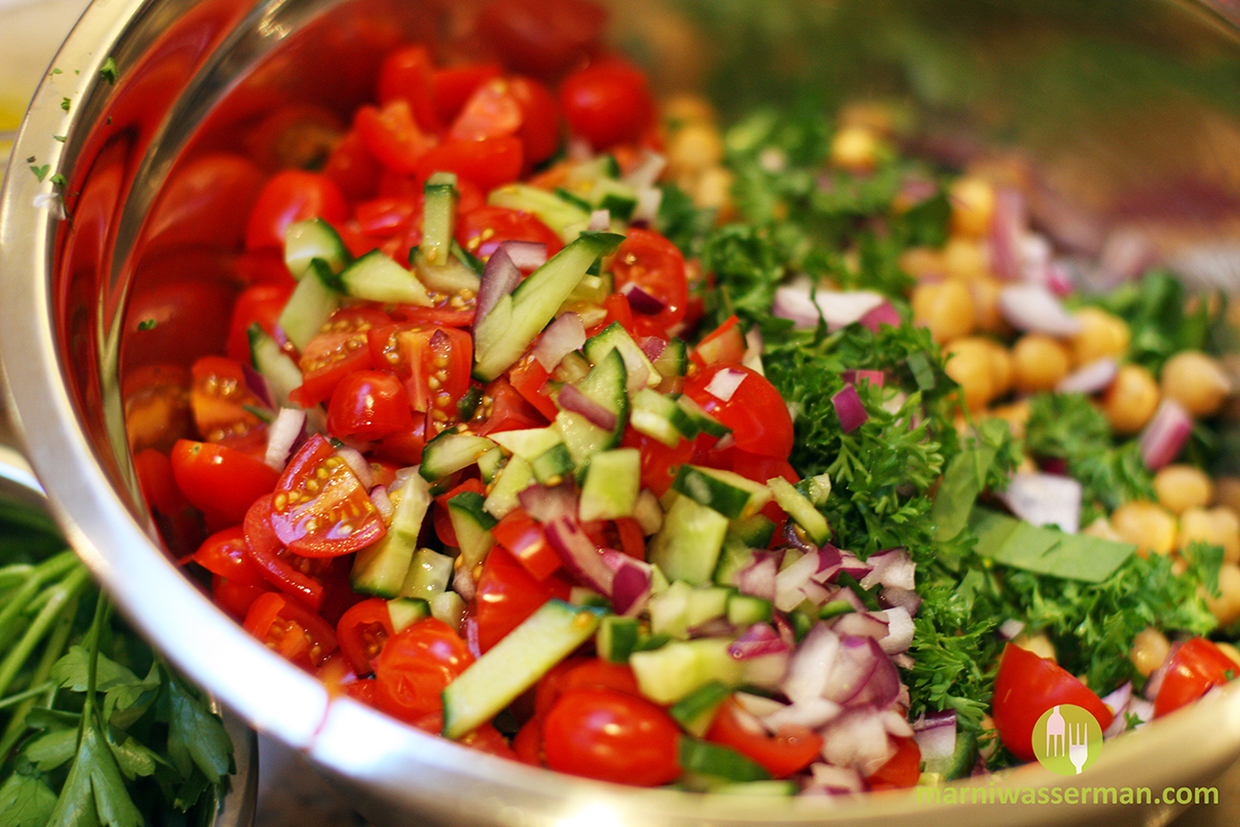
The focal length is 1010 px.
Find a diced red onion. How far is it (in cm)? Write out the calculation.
Location: (1044, 500)
Opposite edges: (1007, 487), (1080, 511)
Size in the image = sqrt((1080 - 1007)**2 + (511 - 487)**2) = 77 px
Actual size ~ 1.5 cm
Distance = focal length * actual size / size in the image = 1010 * 1.5 / 77 = 19.7 cm
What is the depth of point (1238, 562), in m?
0.209
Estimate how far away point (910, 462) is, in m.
0.171
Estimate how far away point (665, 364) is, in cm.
16.5
